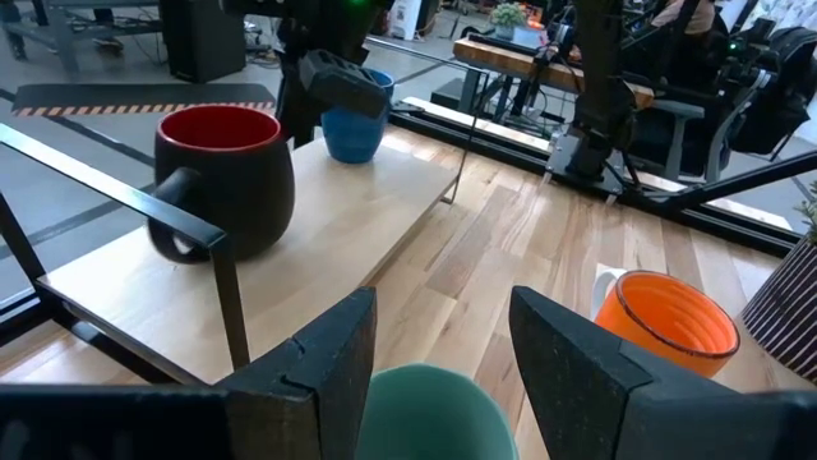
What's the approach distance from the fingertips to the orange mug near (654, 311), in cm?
20.2 cm from the fingertips.
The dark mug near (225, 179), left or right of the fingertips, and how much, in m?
Estimate: 0.138 m to the left.
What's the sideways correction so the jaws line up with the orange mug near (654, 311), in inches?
7.5 in to the right or so.
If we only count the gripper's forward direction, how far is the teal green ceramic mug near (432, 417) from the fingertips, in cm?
9.2 cm.
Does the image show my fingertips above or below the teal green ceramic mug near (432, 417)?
In the image, the fingertips are above the teal green ceramic mug near (432, 417).
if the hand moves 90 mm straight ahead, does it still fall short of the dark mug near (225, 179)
yes
